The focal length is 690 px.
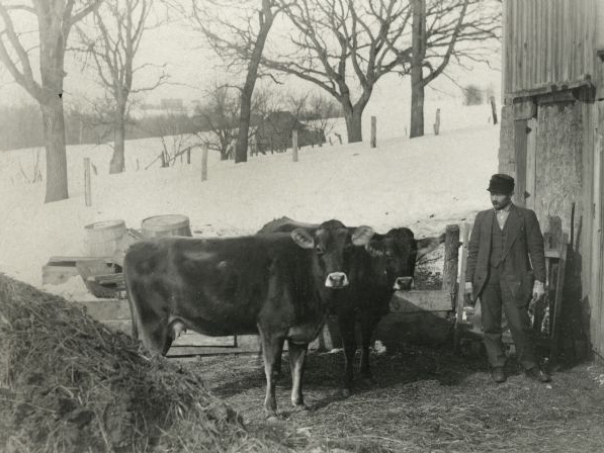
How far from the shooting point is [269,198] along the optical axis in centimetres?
2369

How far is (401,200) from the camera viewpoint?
2141cm

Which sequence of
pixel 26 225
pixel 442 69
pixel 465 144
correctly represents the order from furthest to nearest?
pixel 442 69 > pixel 465 144 > pixel 26 225

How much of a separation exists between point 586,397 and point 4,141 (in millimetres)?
38922

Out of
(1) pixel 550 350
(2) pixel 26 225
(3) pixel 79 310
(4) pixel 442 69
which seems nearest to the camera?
(3) pixel 79 310

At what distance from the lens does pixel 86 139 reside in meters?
67.2

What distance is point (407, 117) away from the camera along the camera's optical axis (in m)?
77.0

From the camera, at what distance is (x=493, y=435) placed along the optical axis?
6372 mm

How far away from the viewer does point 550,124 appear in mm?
9870

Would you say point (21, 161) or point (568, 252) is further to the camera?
point (21, 161)

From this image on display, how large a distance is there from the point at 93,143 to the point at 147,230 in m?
52.5

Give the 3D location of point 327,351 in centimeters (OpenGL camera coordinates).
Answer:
(34, -170, -942)

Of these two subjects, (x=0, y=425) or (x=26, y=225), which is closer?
(x=0, y=425)

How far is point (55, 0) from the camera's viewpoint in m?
18.9

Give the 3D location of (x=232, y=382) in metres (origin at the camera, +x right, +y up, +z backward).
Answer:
(-0.83, -1.86, -8.26)

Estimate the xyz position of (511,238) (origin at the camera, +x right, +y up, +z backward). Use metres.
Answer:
(2.41, -0.13, -7.97)

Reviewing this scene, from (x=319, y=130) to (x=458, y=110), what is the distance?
23.1 metres

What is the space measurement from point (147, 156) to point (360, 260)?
52.3m

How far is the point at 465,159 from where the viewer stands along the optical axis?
26.9 meters

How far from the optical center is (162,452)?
4761 millimetres

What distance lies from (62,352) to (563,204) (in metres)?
7.09

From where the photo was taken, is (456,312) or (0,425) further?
(456,312)

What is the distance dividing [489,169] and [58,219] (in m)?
14.8
